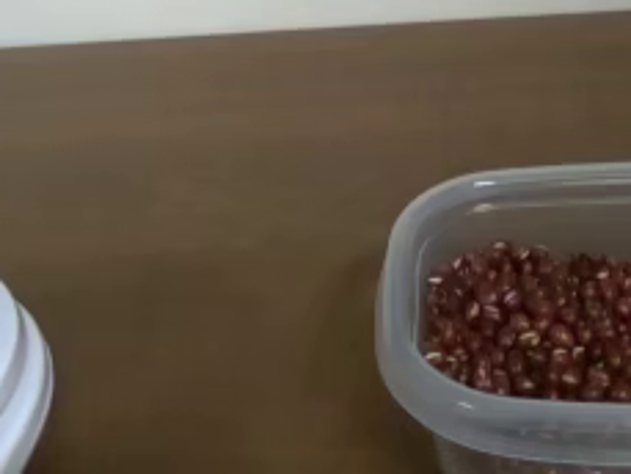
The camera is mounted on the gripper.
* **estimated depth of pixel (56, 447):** 0.339 metres.
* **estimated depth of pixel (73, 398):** 0.359 metres.
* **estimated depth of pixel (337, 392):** 0.342 metres.
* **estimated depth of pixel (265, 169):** 0.475 metres.
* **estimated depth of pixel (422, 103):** 0.515 metres.
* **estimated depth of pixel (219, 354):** 0.367 metres.
